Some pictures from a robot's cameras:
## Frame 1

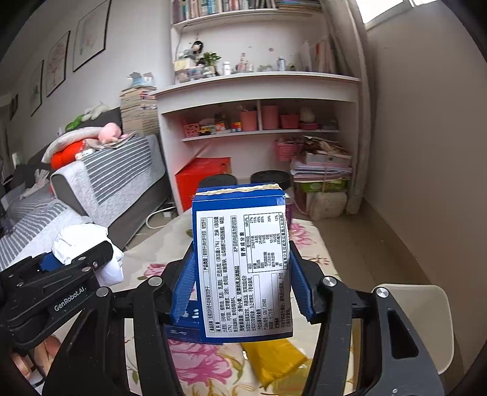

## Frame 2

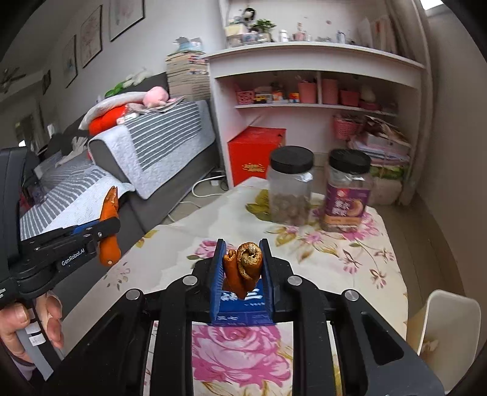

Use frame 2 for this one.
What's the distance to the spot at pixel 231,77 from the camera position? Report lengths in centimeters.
About 87.2 cm

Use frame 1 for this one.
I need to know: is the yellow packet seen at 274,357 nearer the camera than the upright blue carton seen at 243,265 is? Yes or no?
No

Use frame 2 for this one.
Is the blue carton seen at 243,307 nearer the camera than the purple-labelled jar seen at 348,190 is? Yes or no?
Yes

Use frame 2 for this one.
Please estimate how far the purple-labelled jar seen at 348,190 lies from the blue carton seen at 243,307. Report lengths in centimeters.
About 27.9 cm

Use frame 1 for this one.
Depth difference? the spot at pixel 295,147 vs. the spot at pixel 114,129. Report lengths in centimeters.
About 31.5 cm

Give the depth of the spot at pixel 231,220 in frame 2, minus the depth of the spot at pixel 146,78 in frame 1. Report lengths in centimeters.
-43.7 cm

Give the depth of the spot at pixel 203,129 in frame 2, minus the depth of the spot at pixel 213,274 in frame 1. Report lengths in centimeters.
96.3 cm

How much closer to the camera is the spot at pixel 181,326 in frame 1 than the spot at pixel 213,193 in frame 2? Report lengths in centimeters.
85.6 cm

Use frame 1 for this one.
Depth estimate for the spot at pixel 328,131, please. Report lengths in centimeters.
About 99.4 cm

